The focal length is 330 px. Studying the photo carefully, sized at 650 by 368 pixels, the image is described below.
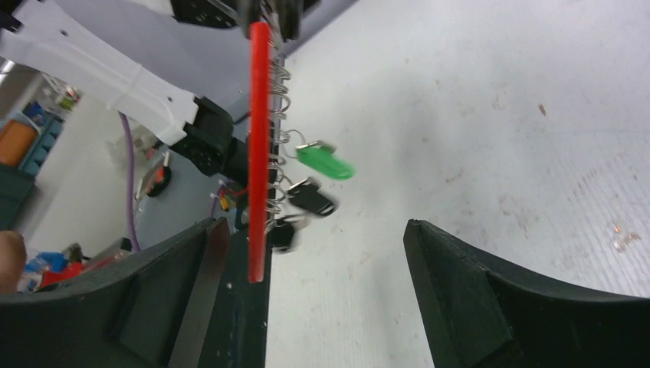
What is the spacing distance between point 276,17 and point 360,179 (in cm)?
29.6

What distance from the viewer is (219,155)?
478mm

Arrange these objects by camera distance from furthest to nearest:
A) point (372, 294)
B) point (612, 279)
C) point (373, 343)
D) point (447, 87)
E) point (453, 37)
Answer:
point (453, 37)
point (447, 87)
point (372, 294)
point (373, 343)
point (612, 279)

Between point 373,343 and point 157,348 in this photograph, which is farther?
point 373,343

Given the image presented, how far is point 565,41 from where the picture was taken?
30.5 cm

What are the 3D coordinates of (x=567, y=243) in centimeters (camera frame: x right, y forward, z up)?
(17.7, 23.8, -4.3)

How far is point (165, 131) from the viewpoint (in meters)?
0.434

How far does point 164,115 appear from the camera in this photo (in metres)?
0.422

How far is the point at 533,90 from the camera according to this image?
305 mm

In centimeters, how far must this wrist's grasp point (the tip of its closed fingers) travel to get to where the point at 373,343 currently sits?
20.5

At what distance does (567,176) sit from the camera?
25.6cm

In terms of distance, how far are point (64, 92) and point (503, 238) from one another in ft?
10.040

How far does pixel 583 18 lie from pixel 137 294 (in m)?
0.404

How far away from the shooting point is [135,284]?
0.247 feet

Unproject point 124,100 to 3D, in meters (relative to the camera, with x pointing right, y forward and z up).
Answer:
(-0.238, 0.397, 0.100)

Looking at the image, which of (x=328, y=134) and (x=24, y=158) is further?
(x=24, y=158)

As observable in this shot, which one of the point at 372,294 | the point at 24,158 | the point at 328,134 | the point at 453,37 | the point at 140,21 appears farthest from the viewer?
the point at 24,158

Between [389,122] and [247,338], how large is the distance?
0.320 meters

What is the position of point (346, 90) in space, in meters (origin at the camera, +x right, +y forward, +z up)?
(0.036, 0.502, 0.140)

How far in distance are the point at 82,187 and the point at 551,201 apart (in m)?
2.602

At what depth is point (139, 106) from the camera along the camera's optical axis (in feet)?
1.334

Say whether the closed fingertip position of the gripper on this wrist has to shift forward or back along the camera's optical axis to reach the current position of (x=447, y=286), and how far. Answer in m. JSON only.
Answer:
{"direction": "back", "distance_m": 0.047}

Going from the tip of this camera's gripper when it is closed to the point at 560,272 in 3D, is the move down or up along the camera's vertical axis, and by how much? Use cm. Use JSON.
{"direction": "down", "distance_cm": 4.5}

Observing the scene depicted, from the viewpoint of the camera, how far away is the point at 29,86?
2289mm

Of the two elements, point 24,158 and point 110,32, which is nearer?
point 110,32

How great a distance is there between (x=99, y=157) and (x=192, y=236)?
8.933ft

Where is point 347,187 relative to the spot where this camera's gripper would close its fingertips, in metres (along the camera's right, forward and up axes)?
(0.034, 0.261, 0.013)
